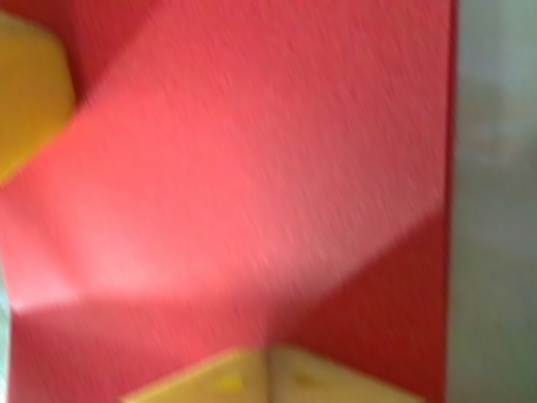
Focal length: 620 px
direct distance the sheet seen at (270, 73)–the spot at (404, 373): 4.2cm.
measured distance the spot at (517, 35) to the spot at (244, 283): 5.2cm.
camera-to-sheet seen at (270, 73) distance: 7.6cm.
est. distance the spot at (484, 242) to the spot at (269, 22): 3.6cm.
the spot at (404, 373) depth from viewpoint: 8.2cm.
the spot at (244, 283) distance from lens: 9.2cm.
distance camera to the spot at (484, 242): 7.0cm.
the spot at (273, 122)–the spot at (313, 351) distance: 3.4cm.
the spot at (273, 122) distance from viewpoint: 7.9cm.
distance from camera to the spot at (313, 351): 9.0cm.
